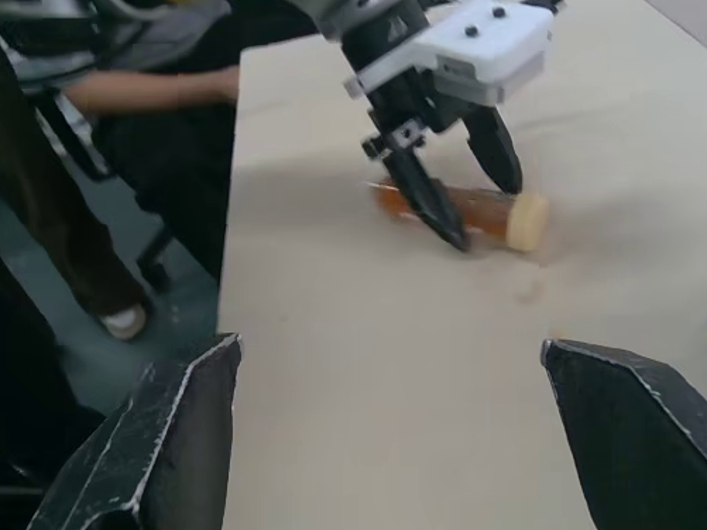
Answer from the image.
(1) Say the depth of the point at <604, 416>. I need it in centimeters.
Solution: Roughly 8.1 cm.
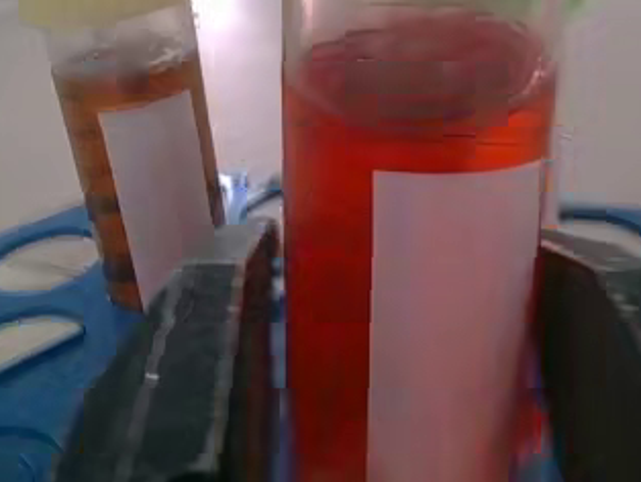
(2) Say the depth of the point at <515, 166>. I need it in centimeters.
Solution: Roughly 7.6 cm.
